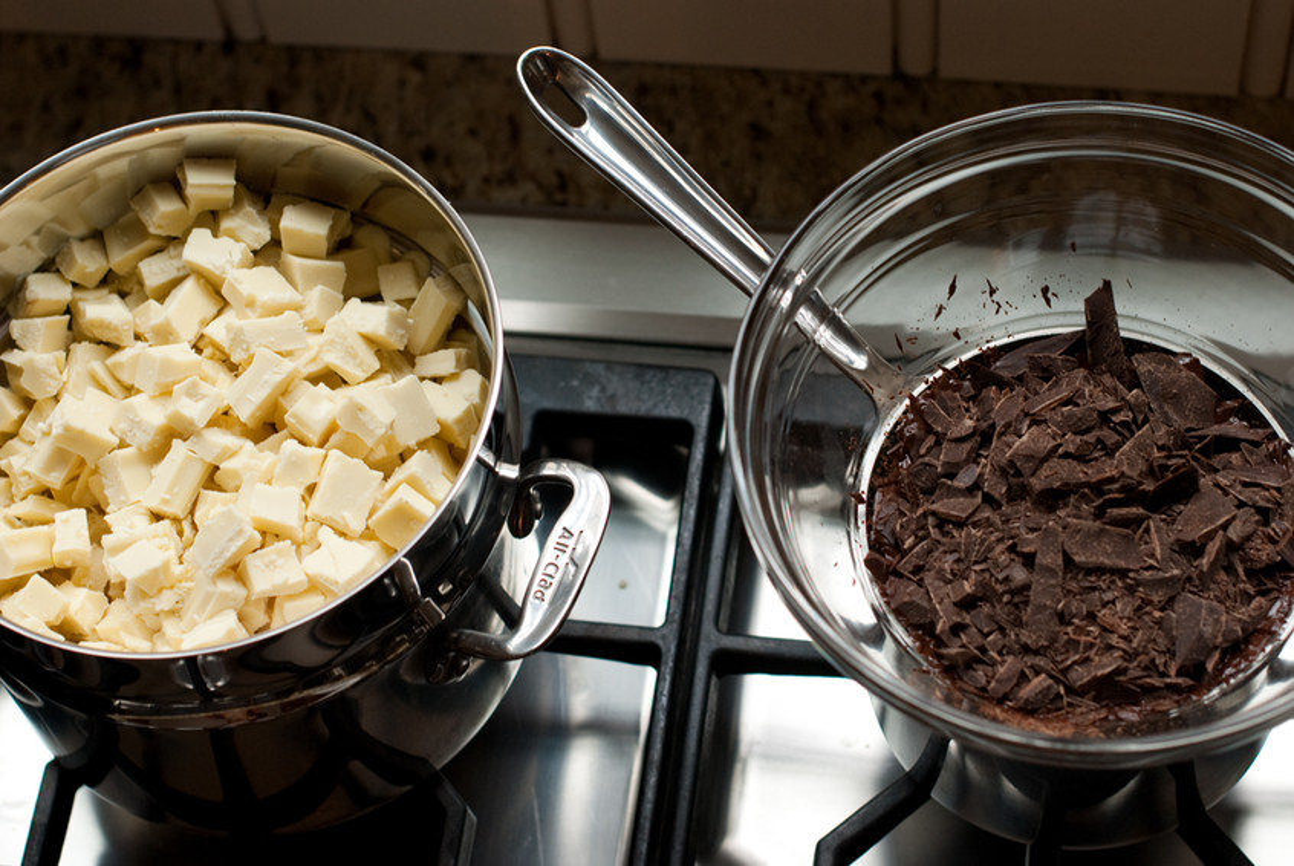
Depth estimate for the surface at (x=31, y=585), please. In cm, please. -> around 68.5 centimetres
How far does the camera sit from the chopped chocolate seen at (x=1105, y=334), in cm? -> around 71.4 centimetres
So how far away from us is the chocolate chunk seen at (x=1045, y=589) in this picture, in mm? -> around 666 millimetres
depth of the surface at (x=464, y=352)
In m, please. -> around 0.744 metres
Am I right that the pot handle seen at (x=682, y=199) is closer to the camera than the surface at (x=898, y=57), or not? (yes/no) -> yes
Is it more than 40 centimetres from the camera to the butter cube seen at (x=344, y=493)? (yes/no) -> yes
